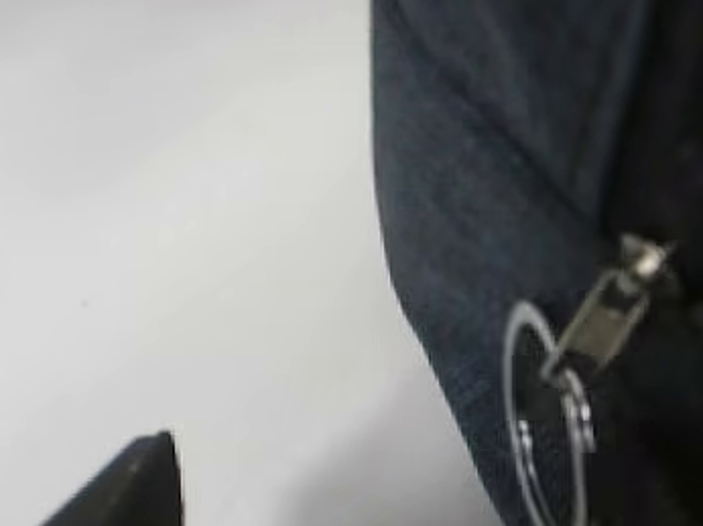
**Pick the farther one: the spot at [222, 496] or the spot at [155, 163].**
The spot at [155, 163], by depth.

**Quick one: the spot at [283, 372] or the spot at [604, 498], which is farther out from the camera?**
the spot at [283, 372]

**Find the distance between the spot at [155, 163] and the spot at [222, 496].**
~8.1cm

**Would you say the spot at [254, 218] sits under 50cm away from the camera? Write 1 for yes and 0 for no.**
1

